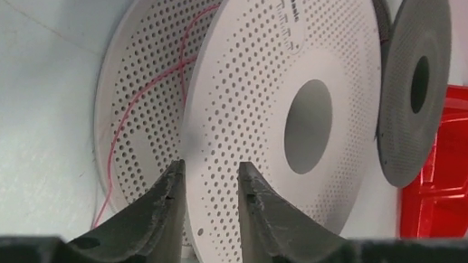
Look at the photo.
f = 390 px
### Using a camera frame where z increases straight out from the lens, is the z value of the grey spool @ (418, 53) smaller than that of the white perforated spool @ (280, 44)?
no

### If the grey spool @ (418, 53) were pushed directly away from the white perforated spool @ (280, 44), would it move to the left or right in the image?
right

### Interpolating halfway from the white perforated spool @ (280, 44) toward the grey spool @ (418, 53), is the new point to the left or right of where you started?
right

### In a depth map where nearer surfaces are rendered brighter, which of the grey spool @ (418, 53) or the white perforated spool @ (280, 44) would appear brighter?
the white perforated spool

